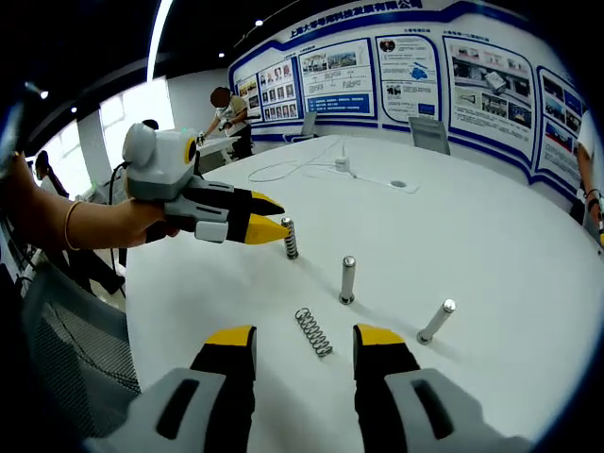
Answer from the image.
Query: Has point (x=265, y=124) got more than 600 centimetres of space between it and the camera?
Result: No.
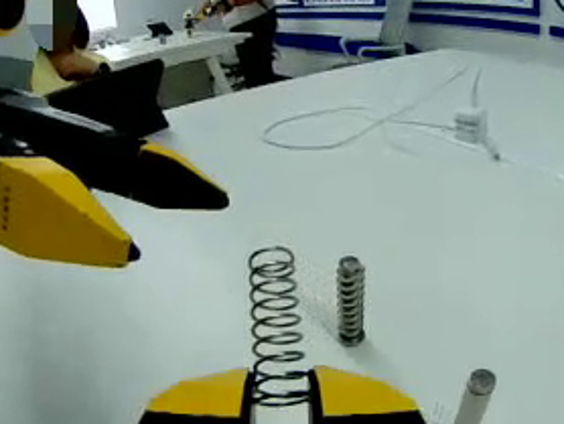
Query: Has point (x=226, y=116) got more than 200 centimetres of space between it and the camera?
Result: No.
